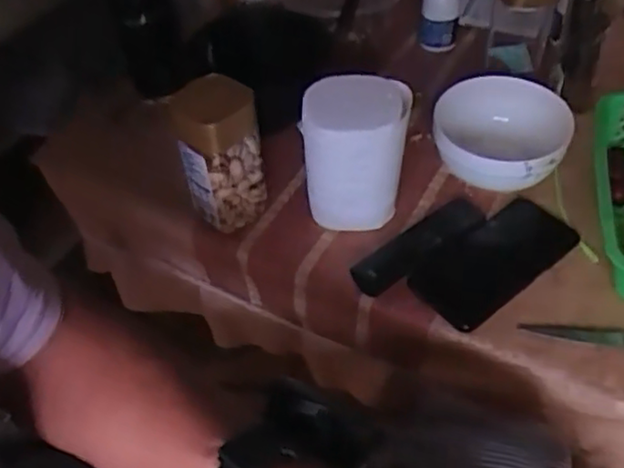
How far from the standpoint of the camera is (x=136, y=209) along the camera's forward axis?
70.3cm

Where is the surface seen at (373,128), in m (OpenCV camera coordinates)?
(0.053, -0.090, 0.565)

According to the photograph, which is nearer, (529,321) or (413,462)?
(413,462)

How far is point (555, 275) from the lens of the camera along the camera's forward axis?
61.0 cm

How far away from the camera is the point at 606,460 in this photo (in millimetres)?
572

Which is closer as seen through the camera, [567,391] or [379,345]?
[567,391]

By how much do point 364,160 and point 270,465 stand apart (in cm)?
32.3

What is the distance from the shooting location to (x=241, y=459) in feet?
1.102

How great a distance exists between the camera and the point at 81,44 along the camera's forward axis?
822 millimetres

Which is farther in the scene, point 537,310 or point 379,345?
point 379,345

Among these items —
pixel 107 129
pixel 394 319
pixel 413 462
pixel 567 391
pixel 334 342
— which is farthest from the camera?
pixel 107 129

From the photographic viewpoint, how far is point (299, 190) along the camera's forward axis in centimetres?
68.3

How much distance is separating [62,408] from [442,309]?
347mm

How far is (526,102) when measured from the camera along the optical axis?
0.697m

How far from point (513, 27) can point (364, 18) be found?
0.703 ft

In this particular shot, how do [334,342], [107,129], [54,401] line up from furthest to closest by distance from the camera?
1. [107,129]
2. [334,342]
3. [54,401]

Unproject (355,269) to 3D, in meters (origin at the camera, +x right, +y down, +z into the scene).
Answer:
(0.039, 0.032, 0.597)

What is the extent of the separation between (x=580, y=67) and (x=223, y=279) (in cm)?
48.0

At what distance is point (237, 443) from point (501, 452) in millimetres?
204

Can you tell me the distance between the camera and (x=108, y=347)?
0.386m

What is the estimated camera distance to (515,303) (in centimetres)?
59.4

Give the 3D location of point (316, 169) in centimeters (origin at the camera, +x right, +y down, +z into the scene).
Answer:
(0.4, -6.0, 61.7)

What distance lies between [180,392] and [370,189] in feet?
1.031
